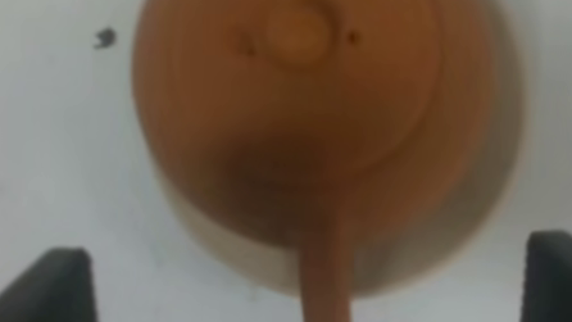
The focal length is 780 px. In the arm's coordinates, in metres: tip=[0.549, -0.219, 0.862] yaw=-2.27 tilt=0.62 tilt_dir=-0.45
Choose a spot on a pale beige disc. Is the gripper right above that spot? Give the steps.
Pale beige disc: pixel (494, 193)
Going straight down, the gripper lands at: (321, 262)
Error right in the picture ≈ 0.045 m
Error up in the picture ≈ 0.018 m
Picture right, in the arm's axes = (cos(yaw), sin(yaw)) = (cos(-2.27), sin(-2.27)) = (-0.644, -0.765)
Picture up, in the arm's axes = (-sin(yaw), cos(yaw)) = (0.765, -0.644)
Move = error right × picture right + error up × picture up = 0.045 × (-0.644, -0.765) + 0.018 × (0.765, -0.644) = (-0.015, -0.046) m
Goal = tip + move = (0.549, -0.219) + (-0.015, -0.046) = (0.534, -0.265) m
Length of the move = √((-0.015)² + (-0.046)²) = 0.048 m
Lined up (within 0.02 m)? 0.048 ≥ 0.02, so no
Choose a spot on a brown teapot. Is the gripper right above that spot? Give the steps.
Brown teapot: pixel (304, 44)
Going straight down, the gripper lands at: (321, 262)
Error right in the picture ≈ 0.000 m
Error up in the picture ≈ 0.045 m
Picture right, in the arm's axes = (cos(yaw), sin(yaw)) = (cos(-2.27), sin(-2.27)) = (-0.644, -0.765)
Picture up, in the arm's axes = (-sin(yaw), cos(yaw)) = (0.765, -0.644)
Move = error right × picture right + error up × picture up = 0.000 × (-0.644, -0.765) + 0.045 × (0.765, -0.644) = (0.034, -0.029) m
Goal = tip + move = (0.549, -0.219) + (0.034, -0.029) = (0.583, -0.248) m
Length of the move = √(0.034² + (-0.029)²) = 0.045 m
Lined up (within 0.02 m)? 0.045 ≥ 0.02, so no
